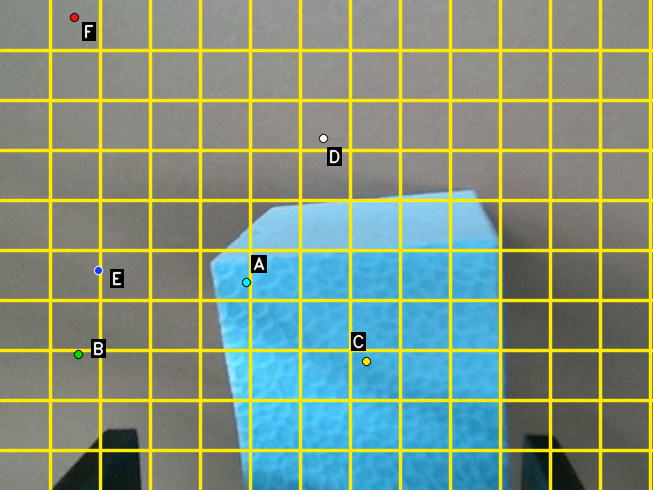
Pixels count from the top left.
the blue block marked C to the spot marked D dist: 7 cm
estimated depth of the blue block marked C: 14 cm
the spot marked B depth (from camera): 21 cm
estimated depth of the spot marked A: 14 cm
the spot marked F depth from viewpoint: 19 cm
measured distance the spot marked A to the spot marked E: 9 cm
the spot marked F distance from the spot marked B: 10 cm
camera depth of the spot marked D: 19 cm
